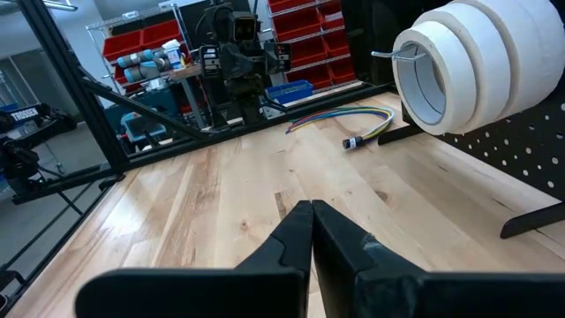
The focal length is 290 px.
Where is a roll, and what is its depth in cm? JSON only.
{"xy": [450, 96], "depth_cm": 22.3}
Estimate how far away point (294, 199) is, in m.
0.419
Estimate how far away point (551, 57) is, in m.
0.211
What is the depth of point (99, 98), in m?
0.667
